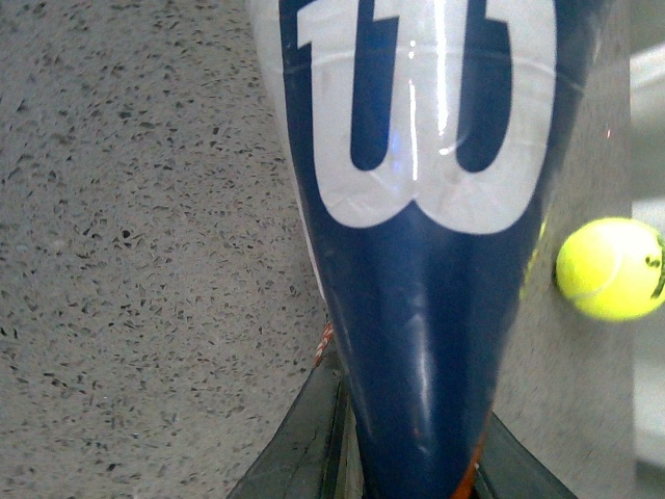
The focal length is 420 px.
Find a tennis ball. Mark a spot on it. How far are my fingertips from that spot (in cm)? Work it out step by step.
Where the fingertips would meet: pixel (365, 347), depth ≈ 10.0 cm
Tennis ball: pixel (610, 269), depth ≈ 25.1 cm
Forward = object depth − fingertip depth = 25.1 − 10.0 = 15.1 cm
Right of the fingertips ≈ 16.2 cm
Down from the fingertips ≈ -1.3 cm
Total distance = √(forward² + right² + down²) = √(15.1² + 16.2² + (-1.3)²) = 22.2 cm
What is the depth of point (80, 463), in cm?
13.8
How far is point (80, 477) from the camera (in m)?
0.14
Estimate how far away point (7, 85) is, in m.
0.13
